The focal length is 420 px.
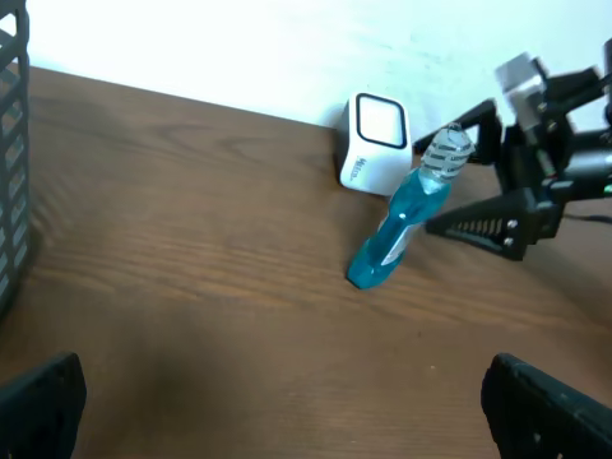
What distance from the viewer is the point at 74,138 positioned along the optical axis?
1.509ft

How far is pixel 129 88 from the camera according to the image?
569 mm

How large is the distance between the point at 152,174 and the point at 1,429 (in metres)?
0.422

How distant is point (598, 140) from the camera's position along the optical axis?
330 mm

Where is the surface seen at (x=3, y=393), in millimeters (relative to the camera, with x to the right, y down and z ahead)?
(-55, 30, 71)

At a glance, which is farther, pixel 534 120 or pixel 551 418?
pixel 534 120

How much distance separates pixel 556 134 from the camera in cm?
32.4

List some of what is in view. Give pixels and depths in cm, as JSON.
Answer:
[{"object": "scanner", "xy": [378, 144], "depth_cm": 53.6}, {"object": "bottle", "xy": [399, 218], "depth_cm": 37.0}]

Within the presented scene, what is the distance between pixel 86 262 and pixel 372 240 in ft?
0.865

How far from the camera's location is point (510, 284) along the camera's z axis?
521 millimetres

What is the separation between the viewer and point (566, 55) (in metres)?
0.637

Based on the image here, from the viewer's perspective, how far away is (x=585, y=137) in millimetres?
333

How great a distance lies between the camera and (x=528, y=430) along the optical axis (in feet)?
0.270

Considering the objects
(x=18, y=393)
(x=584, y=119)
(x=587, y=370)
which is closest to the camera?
(x=18, y=393)

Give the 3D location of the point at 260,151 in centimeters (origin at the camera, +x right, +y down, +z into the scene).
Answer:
(-6.2, -10.6, 55.8)

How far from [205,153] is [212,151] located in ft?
0.037

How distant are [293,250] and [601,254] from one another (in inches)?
19.67

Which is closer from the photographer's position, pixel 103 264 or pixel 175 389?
pixel 175 389
